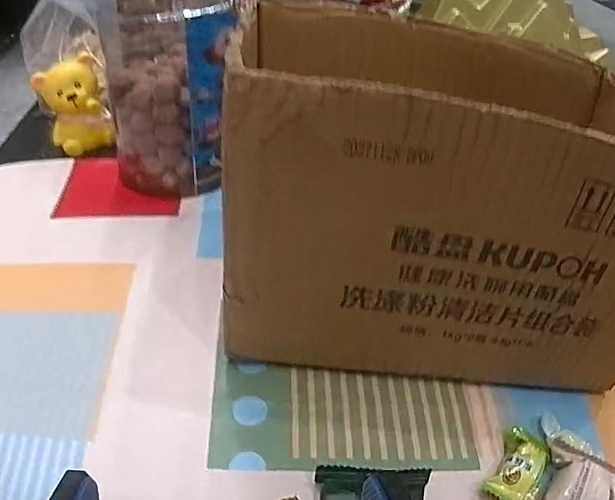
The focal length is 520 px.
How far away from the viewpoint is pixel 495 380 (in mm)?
260

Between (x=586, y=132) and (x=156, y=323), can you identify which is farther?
(x=156, y=323)

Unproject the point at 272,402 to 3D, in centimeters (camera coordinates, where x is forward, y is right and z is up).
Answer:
(24.5, -1.6, -7.4)

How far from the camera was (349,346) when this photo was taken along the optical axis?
0.246m

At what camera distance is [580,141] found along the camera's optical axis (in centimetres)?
17.0

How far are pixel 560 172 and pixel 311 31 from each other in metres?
0.168

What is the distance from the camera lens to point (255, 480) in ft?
0.697

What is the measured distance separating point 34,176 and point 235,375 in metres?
0.258

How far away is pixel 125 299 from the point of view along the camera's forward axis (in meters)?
0.288

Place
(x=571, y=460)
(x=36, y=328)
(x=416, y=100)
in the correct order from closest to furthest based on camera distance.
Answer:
(x=416, y=100) < (x=571, y=460) < (x=36, y=328)

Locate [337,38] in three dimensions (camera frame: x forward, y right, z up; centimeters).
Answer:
(28.8, 2.0, 12.4)

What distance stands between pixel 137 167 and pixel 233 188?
19.6 centimetres

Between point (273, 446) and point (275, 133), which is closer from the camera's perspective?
point (275, 133)

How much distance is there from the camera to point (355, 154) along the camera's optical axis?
0.180 m

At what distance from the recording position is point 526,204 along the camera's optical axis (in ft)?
0.619

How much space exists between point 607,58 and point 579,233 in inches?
10.55

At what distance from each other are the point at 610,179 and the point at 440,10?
23.8 centimetres

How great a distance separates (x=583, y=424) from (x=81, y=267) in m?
0.314

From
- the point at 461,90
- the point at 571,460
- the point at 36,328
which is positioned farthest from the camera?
the point at 461,90

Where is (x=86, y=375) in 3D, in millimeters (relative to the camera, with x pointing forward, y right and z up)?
(244, -113, -62)

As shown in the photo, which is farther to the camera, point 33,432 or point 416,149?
point 33,432

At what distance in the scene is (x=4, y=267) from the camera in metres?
0.301

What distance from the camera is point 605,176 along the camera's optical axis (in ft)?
0.584
